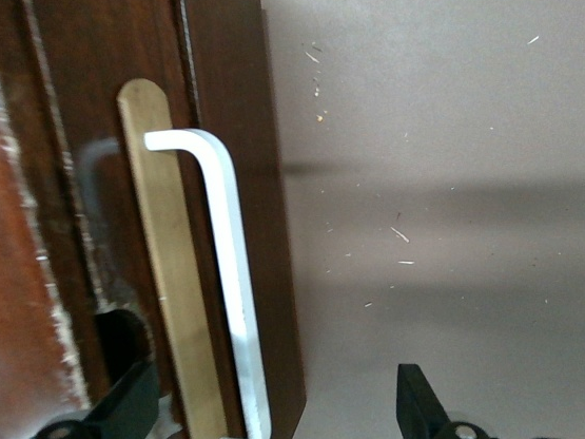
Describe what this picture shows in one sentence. A close view of dark brown wood with a pale metal handle and a brass-coloured plate, next to a grey surface scattered with small bits of debris, with dark gripper fingers at the bottom edge.
Between the handle at (232, 284) and the spot at (163, 201), how far is it (millimeters)? No need to be exact. Answer in JSON. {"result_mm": 46}
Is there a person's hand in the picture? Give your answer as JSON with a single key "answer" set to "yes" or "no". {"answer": "no"}
What is the distance between the camera and the spot at (163, 375) (millimeters)? No need to be exact. Answer in JSON. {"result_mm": 176}
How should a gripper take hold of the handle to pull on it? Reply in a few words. Close the jaws around its long straight bar.
